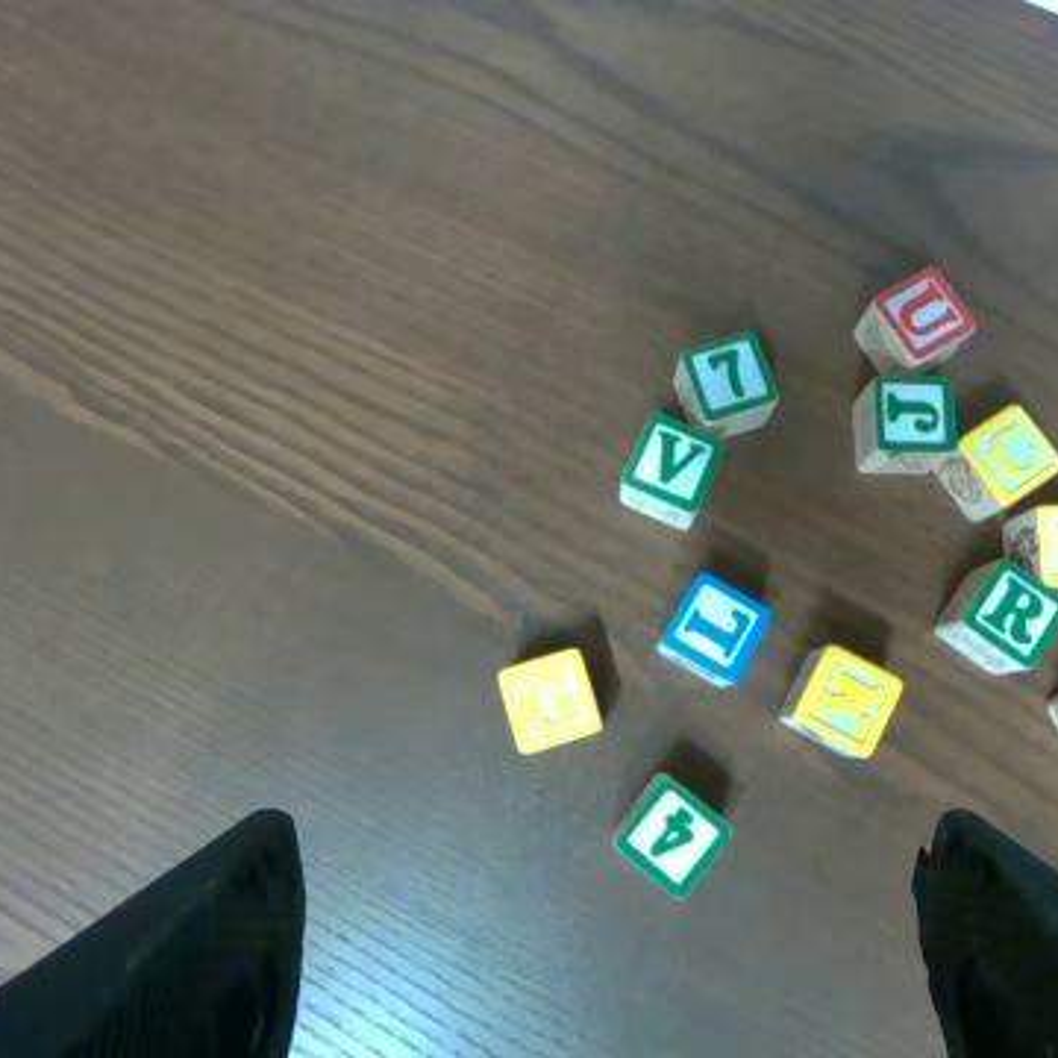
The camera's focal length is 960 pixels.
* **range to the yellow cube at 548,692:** 33 centimetres
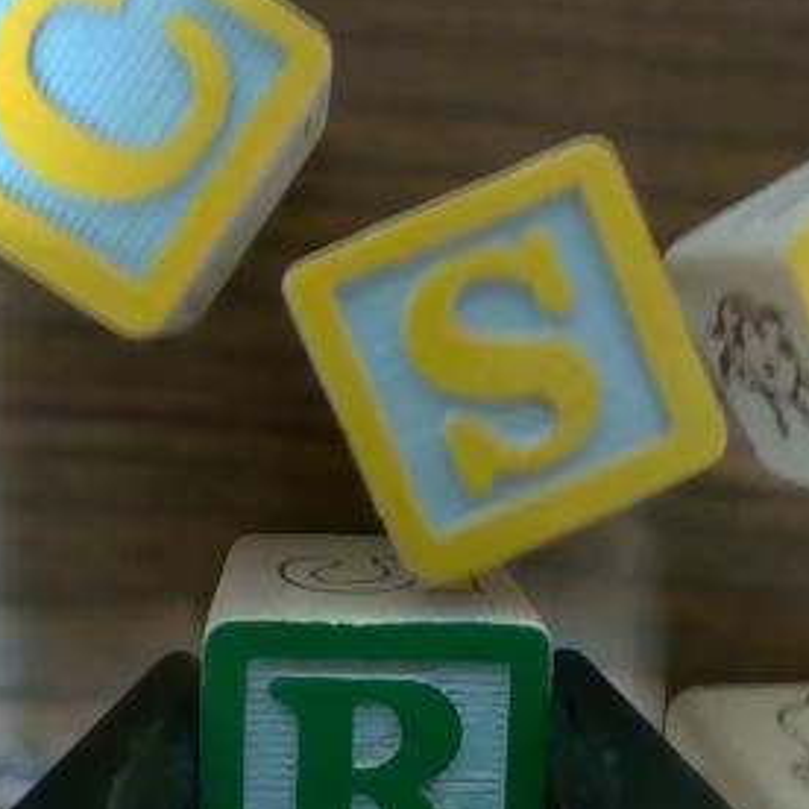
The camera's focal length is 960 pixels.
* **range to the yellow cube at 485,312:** 8 centimetres
